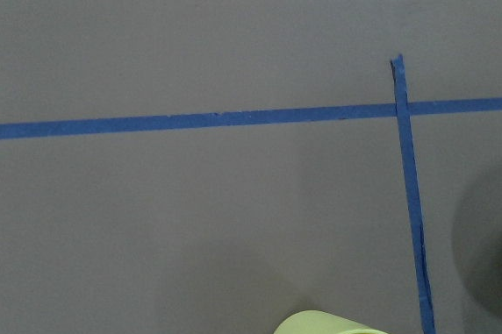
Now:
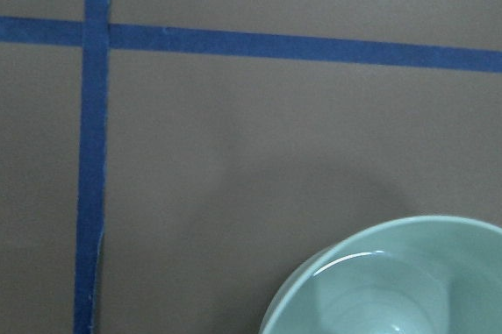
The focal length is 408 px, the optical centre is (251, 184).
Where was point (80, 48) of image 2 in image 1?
[395, 117]
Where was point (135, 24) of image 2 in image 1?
[420, 101]
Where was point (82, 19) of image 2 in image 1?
[394, 102]
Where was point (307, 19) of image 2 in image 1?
out of view
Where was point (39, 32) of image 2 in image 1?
[375, 111]
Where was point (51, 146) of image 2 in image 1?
[389, 170]
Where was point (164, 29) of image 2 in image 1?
[434, 102]
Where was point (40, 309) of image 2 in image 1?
[397, 257]
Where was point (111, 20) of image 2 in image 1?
[408, 101]
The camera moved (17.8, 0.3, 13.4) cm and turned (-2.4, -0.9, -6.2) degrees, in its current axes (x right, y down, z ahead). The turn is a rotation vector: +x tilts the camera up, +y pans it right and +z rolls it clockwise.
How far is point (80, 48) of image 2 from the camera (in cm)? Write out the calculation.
In image 1: (395, 117)
Lens distortion: small
Corrected for the turn = (395, 117) rotated by (2.4, 0.9, 6.2) degrees = (411, 115)
Parallax in x = 411 − 80 = 331 px
Pixels from centre = 411 − 251 = 160 px
Depth = (focal length × move right − pixels from centre × move ahead) / parallax = (408 × 17.8 − 160 × 13.4) / 331 = (7262.4 − 2144) / 331 = 5118.4 / 331 = 15.5 cm
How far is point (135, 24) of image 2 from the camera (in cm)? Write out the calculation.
In image 1: (420, 101)
Lens distortion: small
Corrected for the turn = (420, 101) rotated by (2.4, 0.9, 6.2) degrees = (438, 102)
Parallax in x = 438 − 135 = 303 px
Pixels from centre = 438 − 251 = 187 px
Depth = (focal length × move right − pixels from centre × move ahead) / parallax = (408 × 17.8 − 187 × 13.4) / 303 = (7262.4 − 2505.8) / 303 = 4756.6 / 303 = 15.7 cm
